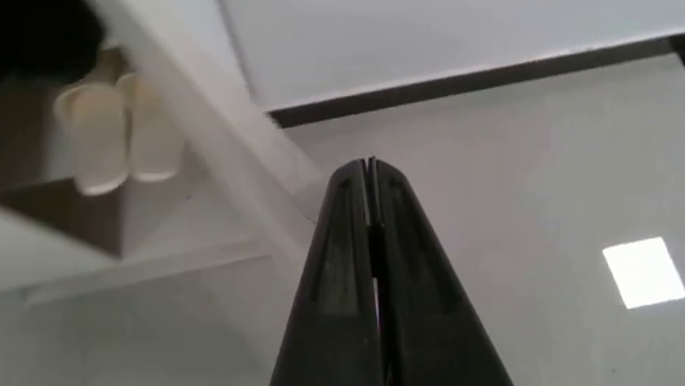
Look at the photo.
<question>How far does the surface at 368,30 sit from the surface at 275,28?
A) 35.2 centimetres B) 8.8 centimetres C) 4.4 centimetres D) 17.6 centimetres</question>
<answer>D) 17.6 centimetres</answer>
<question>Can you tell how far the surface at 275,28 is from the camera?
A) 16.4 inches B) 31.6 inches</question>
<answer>B) 31.6 inches</answer>
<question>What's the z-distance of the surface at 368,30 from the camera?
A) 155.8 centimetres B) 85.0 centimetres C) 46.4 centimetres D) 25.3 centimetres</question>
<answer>B) 85.0 centimetres</answer>
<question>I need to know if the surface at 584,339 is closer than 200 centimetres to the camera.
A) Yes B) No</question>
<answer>A) Yes</answer>
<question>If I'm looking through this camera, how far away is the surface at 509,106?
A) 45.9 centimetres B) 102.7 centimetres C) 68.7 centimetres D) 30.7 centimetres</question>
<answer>B) 102.7 centimetres</answer>
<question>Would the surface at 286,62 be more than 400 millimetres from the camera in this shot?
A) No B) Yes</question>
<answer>B) Yes</answer>
